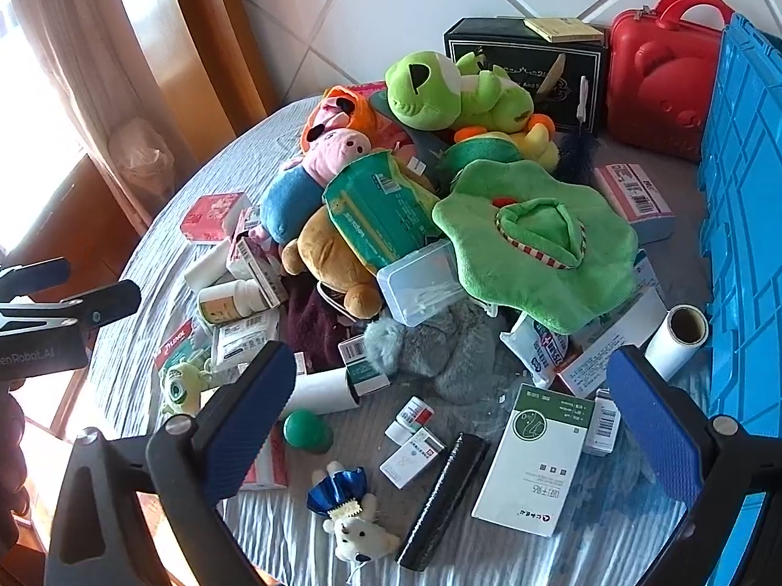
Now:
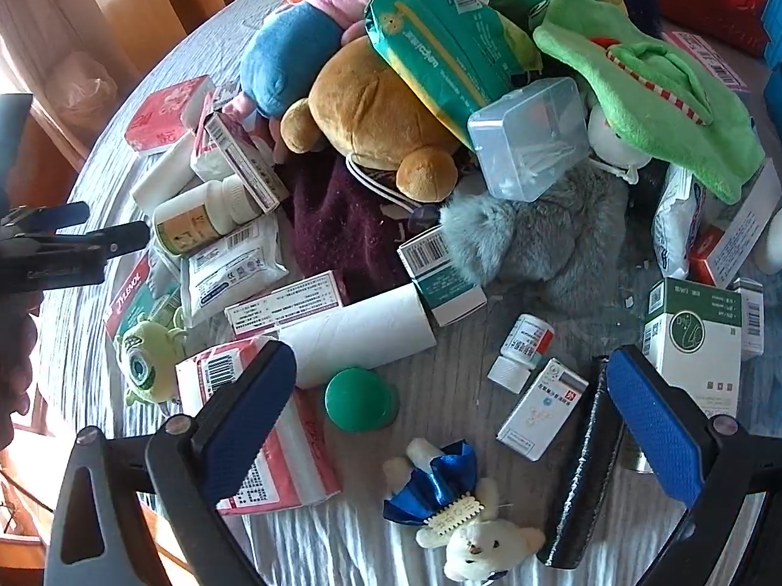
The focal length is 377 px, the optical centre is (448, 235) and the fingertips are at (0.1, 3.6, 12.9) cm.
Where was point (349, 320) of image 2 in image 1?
[307, 383]
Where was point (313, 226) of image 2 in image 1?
[297, 323]
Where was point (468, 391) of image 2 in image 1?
[375, 440]
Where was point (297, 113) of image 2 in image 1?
[291, 250]
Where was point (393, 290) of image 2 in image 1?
[335, 369]
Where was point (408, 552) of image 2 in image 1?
[318, 535]
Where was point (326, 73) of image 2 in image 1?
[307, 228]
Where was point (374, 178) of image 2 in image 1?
[333, 298]
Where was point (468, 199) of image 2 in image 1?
[384, 319]
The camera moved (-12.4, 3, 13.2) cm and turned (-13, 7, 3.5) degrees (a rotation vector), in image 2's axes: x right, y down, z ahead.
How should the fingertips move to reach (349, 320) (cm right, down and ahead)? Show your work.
In image 1: (307, 383)
Lens distortion: too large to triangulate
Depth by eye ≈ 23.1 cm
Right of the camera ≈ -6.3 cm
Down from the camera ≈ 5.4 cm
Offset = (right, down, depth) - fingertips = (-6.3, 5.4, 23.1) - (0.1, 3.6, 12.9) = (-6.4, 1.8, 10.2) cm
Between the fingers? no
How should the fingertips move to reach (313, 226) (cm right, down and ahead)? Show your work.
In image 1: (297, 323)
Lens distortion: too large to triangulate
Depth by eye ≈ 26.1 cm
Right of the camera ≈ -9.8 cm
Down from the camera ≈ -0.6 cm
Offset = (right, down, depth) - fingertips = (-9.8, -0.6, 26.1) - (0.1, 3.6, 12.9) = (-9.9, -4.2, 13.2) cm
Between the fingers? no
